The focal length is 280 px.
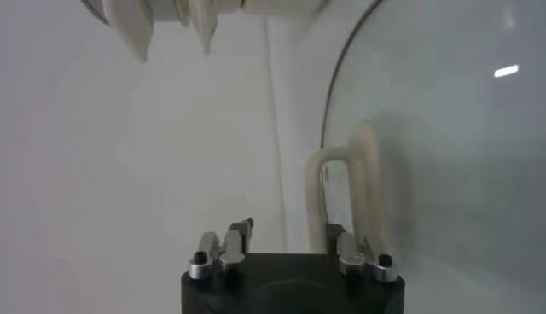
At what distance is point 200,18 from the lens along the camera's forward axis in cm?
21.6

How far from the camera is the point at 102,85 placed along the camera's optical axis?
52.0cm

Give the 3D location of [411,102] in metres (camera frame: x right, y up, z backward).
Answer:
(0.089, 0.036, -0.181)

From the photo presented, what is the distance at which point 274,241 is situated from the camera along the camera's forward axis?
566mm

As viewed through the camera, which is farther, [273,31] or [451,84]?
[273,31]

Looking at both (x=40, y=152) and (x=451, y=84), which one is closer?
(x=451, y=84)

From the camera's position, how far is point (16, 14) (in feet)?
1.646

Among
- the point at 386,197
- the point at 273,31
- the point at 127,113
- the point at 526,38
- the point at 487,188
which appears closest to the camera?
the point at 526,38

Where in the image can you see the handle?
(346,184)

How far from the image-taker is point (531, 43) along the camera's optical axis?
11.2 centimetres

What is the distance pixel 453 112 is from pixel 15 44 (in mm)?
687

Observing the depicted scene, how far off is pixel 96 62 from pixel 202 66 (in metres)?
0.194

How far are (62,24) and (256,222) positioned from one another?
0.516 m

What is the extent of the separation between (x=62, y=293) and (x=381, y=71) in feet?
2.123

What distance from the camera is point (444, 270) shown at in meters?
0.170

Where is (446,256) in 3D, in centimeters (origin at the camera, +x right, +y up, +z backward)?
(10.4, -5.9, -16.7)

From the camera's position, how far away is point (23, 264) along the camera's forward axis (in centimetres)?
50.7

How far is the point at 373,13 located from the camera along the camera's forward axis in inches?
8.18
